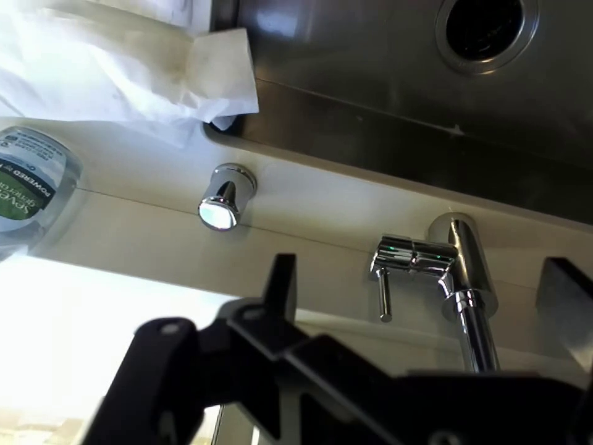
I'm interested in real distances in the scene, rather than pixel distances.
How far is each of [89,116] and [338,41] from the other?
0.299m

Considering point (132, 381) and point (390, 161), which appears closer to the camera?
point (132, 381)

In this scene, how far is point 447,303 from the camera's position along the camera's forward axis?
42.0cm

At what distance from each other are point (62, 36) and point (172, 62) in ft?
0.259

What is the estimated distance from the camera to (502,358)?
1.567ft

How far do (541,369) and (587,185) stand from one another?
26.8 centimetres

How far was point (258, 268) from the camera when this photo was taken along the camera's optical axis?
18.79 inches

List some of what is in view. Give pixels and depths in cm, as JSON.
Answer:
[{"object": "dish soap bottle", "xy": [8, 178], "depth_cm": 40.7}, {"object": "chrome cap", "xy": [228, 196], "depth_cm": 43.9}]

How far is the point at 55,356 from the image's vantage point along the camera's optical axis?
0.545 metres

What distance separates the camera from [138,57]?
0.365 metres

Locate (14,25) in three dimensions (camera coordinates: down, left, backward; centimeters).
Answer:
(-14.7, 20.9, -35.6)

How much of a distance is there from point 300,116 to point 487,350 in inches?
12.90

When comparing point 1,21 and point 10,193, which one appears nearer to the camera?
point 1,21

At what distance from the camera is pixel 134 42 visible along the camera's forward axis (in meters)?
0.364

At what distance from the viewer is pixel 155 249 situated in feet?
1.531

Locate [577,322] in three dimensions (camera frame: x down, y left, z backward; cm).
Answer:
(3.0, -8.4, -13.0)

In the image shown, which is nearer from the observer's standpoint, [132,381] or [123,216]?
[132,381]

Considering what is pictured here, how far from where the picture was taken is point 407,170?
1.680ft
